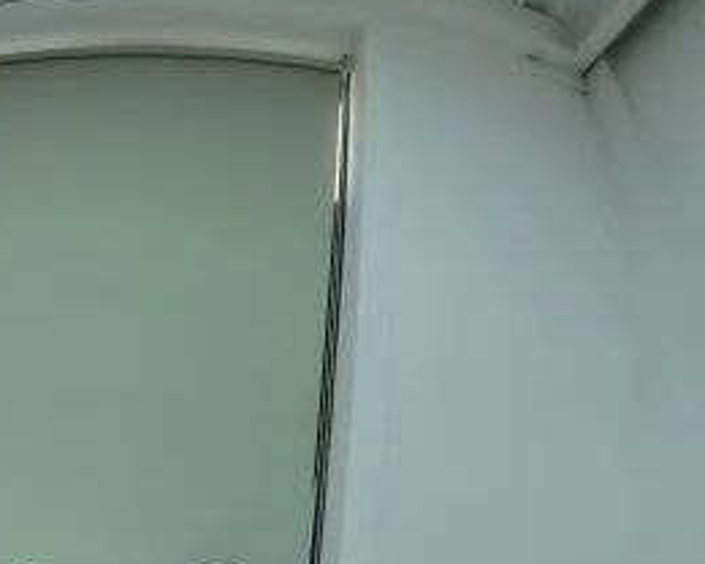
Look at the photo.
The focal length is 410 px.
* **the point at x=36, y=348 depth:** 999 millimetres
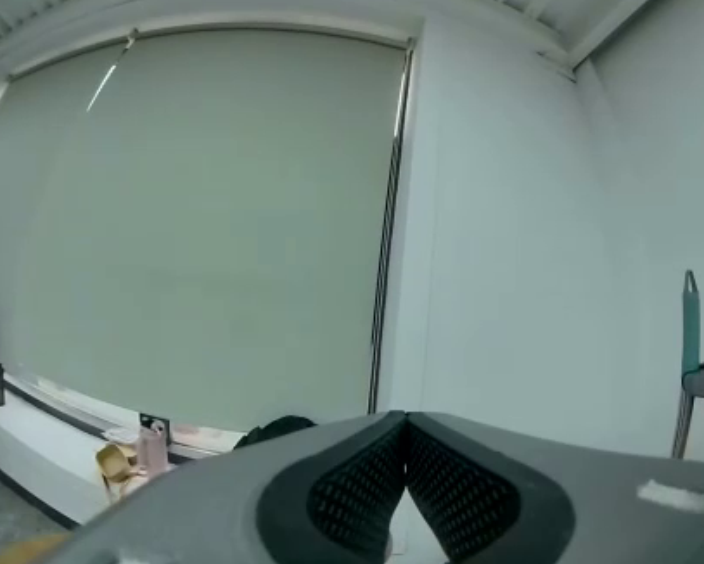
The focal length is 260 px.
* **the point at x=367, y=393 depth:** 920 millimetres
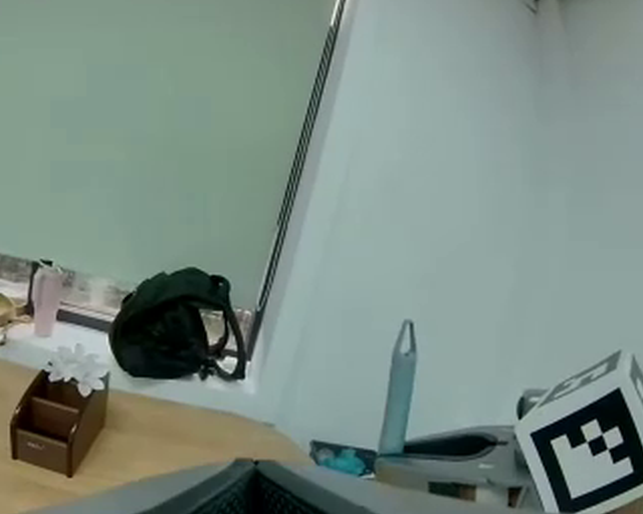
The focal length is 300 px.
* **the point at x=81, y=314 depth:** 960 millimetres
